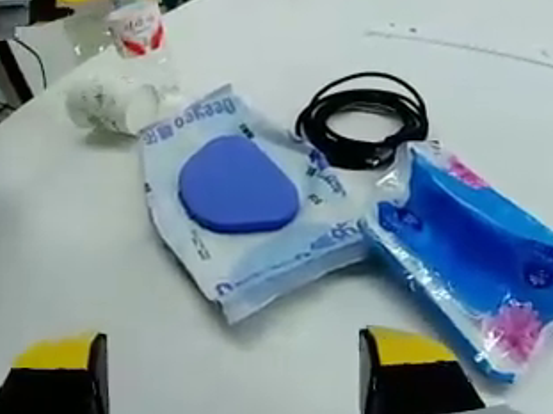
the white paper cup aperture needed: 54mm
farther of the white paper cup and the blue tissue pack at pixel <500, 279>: the white paper cup
